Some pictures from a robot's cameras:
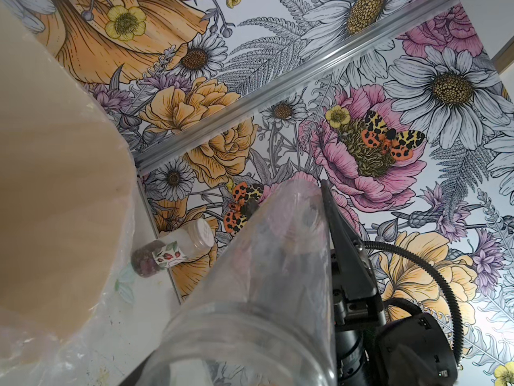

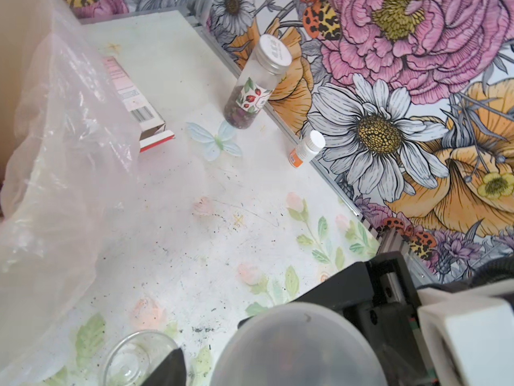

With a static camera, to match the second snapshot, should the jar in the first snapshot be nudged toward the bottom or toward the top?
Toward the top.
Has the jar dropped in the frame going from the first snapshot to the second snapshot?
No.
